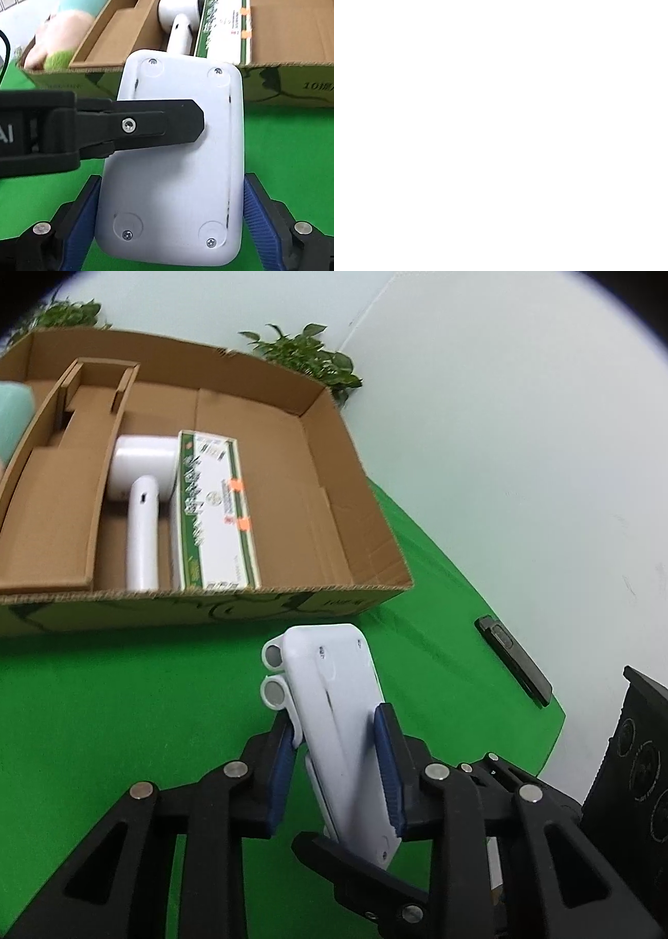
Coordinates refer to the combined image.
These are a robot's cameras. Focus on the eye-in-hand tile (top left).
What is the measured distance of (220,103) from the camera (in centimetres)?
11.8

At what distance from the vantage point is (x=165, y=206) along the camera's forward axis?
106 millimetres

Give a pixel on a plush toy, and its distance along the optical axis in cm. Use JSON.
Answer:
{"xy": [66, 21], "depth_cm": 29.7}

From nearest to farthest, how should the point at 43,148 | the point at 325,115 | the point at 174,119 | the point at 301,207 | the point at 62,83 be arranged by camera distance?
the point at 43,148 < the point at 174,119 < the point at 301,207 < the point at 325,115 < the point at 62,83

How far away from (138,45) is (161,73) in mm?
160

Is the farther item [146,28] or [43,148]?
[146,28]

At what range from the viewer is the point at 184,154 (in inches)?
4.38

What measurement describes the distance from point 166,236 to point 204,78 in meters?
0.077

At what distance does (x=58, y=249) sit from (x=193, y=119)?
0.241ft

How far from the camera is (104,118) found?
7.7cm

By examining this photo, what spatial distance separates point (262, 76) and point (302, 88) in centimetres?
3.9

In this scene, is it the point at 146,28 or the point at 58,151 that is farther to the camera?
the point at 146,28

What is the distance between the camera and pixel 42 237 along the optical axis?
72mm

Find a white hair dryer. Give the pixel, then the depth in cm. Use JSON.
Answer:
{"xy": [180, 13], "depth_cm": 28.2}

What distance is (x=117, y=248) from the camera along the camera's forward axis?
0.102m

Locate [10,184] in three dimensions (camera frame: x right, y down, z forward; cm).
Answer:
(-17.4, 5.9, 23.6)

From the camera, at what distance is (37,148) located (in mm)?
63

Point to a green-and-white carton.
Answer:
(222, 21)

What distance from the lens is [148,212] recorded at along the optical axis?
106 millimetres

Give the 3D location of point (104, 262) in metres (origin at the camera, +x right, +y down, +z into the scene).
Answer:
(-0.045, 0.093, 0.162)
